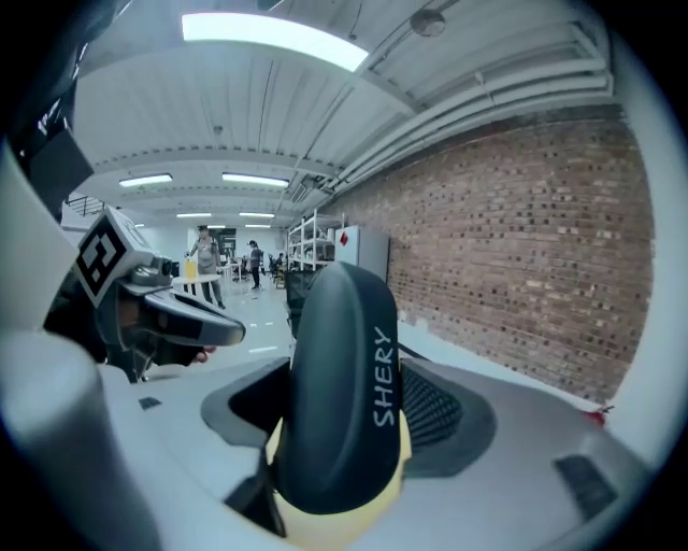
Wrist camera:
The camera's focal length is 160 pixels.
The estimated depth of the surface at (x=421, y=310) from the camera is 5.6 ft.
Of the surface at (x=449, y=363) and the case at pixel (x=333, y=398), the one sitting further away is the surface at (x=449, y=363).
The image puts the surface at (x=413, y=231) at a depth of 5.8 ft.
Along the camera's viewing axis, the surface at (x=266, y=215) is 14.1 ft out.
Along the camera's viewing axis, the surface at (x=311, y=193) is 10.9 ft out.
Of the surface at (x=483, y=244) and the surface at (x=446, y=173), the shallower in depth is the surface at (x=483, y=244).
